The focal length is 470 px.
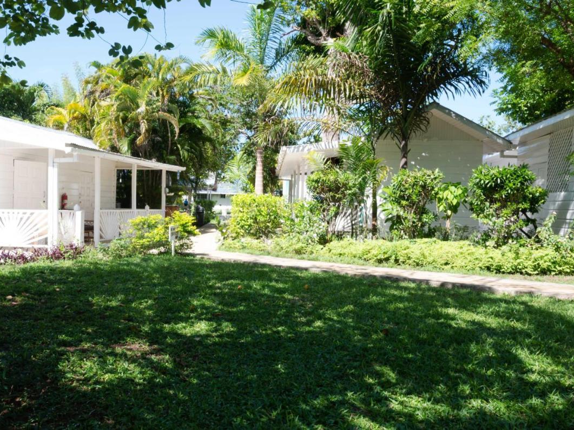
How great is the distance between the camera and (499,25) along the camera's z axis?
997 centimetres

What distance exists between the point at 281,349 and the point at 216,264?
17.4 ft

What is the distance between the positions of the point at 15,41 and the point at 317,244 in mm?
8506

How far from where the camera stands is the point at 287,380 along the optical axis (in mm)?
3782

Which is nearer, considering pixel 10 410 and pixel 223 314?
pixel 10 410

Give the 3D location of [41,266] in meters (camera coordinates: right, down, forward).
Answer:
(-4.56, 0.96, 8.52)

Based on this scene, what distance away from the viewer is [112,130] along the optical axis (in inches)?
822

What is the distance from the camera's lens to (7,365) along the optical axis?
3.69 metres

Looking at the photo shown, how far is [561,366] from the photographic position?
417 cm

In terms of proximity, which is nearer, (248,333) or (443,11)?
(248,333)

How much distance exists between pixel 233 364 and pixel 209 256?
716 centimetres

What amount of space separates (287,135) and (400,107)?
720cm

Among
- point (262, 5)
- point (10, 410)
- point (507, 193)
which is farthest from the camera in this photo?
point (507, 193)

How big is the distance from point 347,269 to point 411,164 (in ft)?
19.4

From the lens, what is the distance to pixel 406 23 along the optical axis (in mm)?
11770

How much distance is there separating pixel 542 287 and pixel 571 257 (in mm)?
1994

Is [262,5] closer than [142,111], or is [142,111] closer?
[262,5]

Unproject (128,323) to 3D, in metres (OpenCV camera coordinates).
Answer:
(-1.74, 1.19, 5.06)

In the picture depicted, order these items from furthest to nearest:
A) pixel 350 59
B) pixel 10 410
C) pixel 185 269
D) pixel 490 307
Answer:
pixel 350 59, pixel 185 269, pixel 490 307, pixel 10 410

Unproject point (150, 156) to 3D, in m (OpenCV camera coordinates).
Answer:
(-6.88, -2.95, 23.23)

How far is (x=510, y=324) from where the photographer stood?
541 centimetres

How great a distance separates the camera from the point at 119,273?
797cm

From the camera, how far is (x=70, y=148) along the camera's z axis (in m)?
10.8
